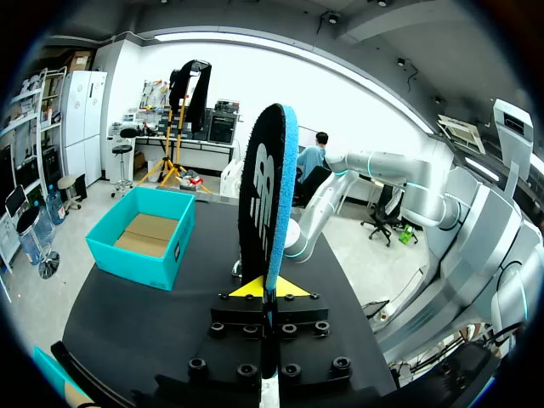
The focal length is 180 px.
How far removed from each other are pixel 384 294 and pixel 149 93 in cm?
465.1

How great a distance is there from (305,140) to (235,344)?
10.486ft

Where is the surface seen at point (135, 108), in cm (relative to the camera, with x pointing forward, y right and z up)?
(220.9, -247.8, 183.8)

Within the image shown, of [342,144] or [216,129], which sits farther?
[342,144]

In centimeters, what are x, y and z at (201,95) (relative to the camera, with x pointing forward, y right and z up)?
(172.6, -83.1, 135.0)

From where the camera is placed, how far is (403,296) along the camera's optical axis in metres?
1.52

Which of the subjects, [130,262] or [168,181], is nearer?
[130,262]

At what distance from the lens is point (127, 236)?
53.9cm

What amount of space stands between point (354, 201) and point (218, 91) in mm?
3635

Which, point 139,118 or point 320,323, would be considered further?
point 139,118

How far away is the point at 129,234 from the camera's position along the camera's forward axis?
55.5 cm

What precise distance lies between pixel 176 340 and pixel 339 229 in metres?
2.70

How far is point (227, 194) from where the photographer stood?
2.43 metres

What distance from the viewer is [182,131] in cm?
231.1

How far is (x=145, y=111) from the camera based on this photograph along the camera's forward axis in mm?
2301

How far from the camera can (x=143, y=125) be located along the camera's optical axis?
2163 millimetres

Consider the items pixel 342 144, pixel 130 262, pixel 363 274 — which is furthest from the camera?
pixel 342 144

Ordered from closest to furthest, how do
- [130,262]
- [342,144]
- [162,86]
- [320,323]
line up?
[320,323] < [130,262] < [162,86] < [342,144]

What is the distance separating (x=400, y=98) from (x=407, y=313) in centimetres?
366.5

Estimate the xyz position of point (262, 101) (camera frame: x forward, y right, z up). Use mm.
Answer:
(2589, -136, 1761)

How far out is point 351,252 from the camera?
2171 millimetres

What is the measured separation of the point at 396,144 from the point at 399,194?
6.341ft

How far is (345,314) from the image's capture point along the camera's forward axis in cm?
50.8
